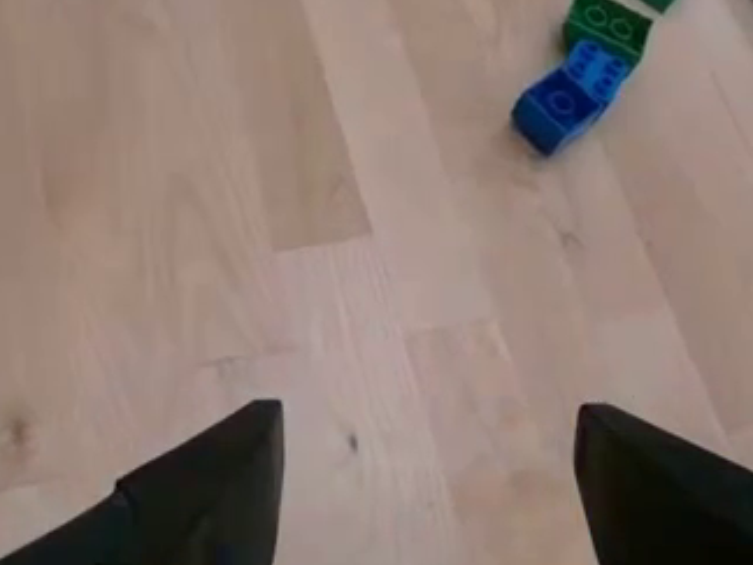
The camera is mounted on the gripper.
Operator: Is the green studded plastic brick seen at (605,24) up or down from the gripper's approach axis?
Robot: Go up.
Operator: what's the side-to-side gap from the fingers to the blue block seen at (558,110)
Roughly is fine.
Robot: Just about 85 millimetres right.
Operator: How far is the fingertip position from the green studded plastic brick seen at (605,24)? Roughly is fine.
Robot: 374 millimetres away.
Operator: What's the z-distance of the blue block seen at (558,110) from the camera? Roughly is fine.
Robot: It's about 382 millimetres away.
